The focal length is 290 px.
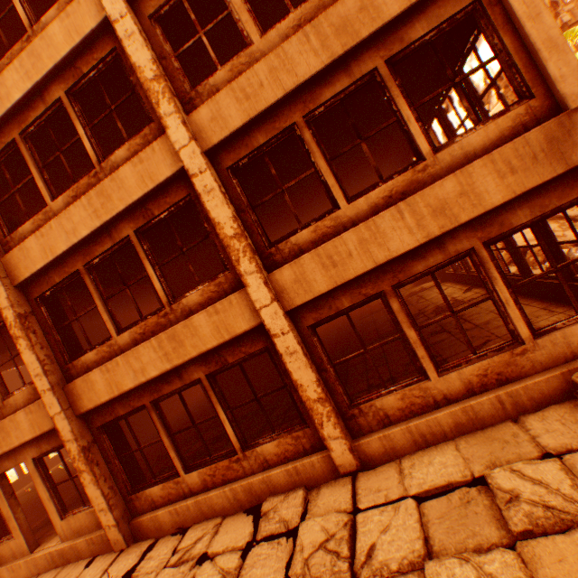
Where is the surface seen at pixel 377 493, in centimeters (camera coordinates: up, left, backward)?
(-283, -122, -400)

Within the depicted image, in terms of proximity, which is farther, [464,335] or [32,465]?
[32,465]

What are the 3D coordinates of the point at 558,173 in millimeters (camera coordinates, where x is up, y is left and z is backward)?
(1502, -3516, -3770)

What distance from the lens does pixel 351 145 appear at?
4520mm

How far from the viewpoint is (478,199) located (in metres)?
4.00

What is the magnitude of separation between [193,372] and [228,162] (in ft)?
12.5

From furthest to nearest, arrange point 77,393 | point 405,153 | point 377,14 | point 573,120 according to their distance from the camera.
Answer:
point 405,153
point 77,393
point 377,14
point 573,120

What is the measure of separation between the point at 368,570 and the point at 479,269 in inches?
156

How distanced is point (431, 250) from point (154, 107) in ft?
16.7

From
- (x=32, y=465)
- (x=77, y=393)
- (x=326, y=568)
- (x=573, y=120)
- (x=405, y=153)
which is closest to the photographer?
(x=326, y=568)

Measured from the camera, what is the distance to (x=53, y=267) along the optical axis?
5.95 meters

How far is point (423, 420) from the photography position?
14.5 feet

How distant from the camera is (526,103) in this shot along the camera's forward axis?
389 centimetres

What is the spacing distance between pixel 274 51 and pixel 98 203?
4.03m

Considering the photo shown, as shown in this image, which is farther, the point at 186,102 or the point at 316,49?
the point at 186,102

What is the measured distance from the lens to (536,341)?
4.10 m

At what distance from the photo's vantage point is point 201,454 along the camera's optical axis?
294 inches

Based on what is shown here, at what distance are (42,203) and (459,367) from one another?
1182 centimetres

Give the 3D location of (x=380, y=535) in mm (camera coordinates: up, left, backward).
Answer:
(-2841, -1058, -3336)

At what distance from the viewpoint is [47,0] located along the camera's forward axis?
7.01 m

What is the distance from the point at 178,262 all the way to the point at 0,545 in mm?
8637

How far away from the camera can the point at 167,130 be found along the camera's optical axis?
193 inches

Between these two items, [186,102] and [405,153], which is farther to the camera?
[405,153]
